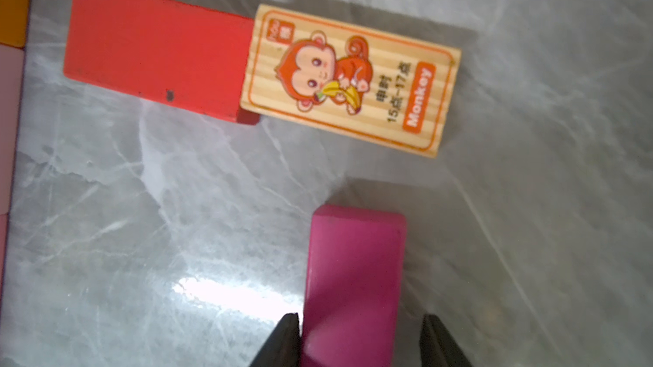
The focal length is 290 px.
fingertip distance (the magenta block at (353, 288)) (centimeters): 2.2
